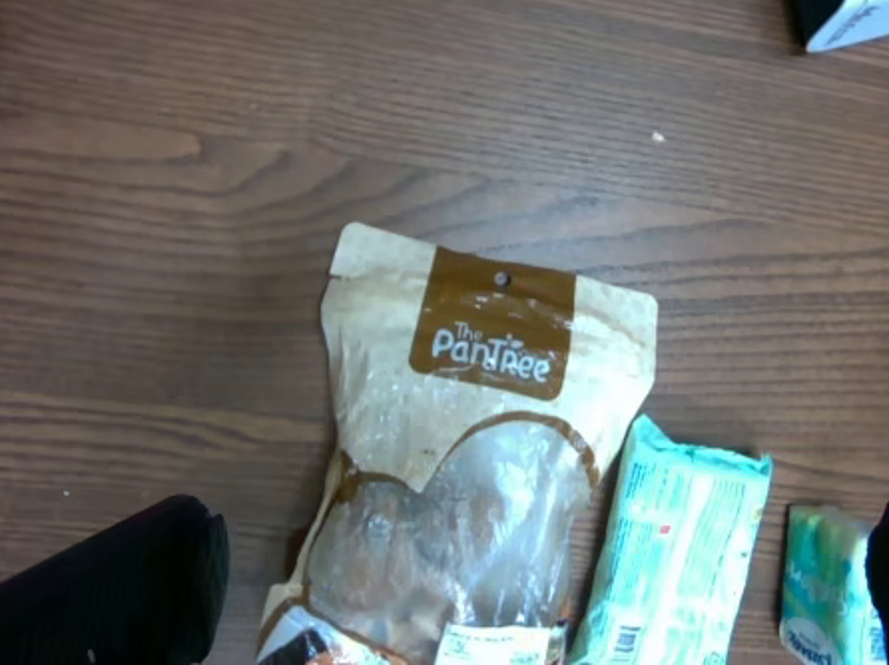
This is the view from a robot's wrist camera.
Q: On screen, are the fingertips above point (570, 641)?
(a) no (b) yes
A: b
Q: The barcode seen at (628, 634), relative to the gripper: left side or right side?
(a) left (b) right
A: b
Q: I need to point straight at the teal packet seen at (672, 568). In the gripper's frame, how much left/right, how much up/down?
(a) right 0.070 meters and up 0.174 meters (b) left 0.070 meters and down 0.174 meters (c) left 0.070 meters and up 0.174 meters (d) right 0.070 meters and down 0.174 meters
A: d
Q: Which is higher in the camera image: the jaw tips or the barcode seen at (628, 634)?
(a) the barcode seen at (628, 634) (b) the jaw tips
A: b
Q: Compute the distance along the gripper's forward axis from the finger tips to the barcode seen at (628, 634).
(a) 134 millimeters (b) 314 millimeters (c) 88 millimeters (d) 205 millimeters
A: a
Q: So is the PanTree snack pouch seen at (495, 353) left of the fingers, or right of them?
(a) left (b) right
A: a
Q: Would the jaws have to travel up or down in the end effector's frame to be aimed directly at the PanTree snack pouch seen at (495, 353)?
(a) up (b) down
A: b
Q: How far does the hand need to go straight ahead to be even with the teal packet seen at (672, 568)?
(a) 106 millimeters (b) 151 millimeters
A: b
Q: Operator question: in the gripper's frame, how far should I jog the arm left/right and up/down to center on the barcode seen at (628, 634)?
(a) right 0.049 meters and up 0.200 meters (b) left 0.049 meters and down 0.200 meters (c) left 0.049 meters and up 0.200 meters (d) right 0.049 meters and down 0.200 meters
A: d
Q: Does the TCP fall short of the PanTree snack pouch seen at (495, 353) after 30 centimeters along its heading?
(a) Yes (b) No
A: b
